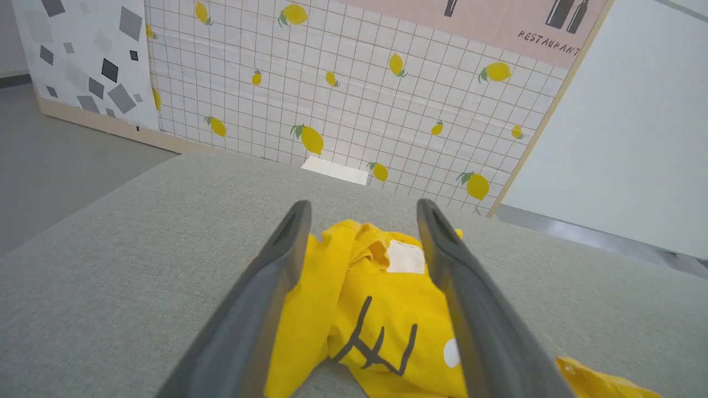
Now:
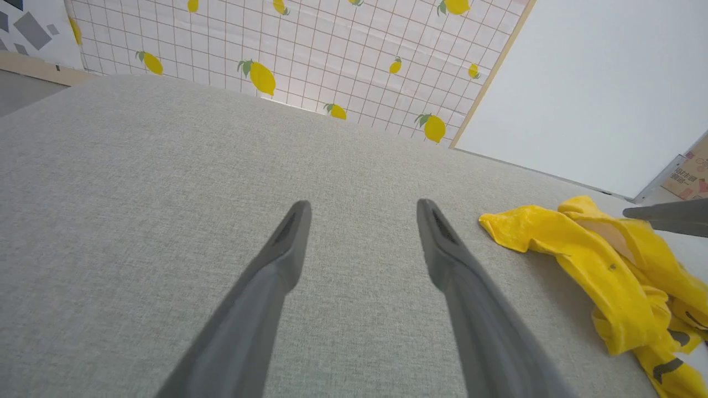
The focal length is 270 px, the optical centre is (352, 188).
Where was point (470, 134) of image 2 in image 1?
[516, 193]
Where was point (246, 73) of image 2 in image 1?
[298, 135]
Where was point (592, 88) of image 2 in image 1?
[647, 143]
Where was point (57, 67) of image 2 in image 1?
[137, 128]
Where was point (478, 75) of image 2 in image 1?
[522, 135]
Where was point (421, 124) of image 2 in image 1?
[463, 181]
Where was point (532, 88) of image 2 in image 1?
[580, 145]
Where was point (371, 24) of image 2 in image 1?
[414, 92]
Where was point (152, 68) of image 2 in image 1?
[217, 131]
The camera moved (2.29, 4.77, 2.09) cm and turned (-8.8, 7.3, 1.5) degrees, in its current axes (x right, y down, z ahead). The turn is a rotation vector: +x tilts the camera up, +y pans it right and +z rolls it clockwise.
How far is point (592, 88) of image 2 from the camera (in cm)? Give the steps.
Match in image 1: (647, 143)
Lens distortion: too large to triangulate
Estimated depth: about 98.9 cm
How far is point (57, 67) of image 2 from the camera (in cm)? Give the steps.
Match in image 1: (137, 128)
Lens distortion: too large to triangulate
Estimated depth: about 83.8 cm
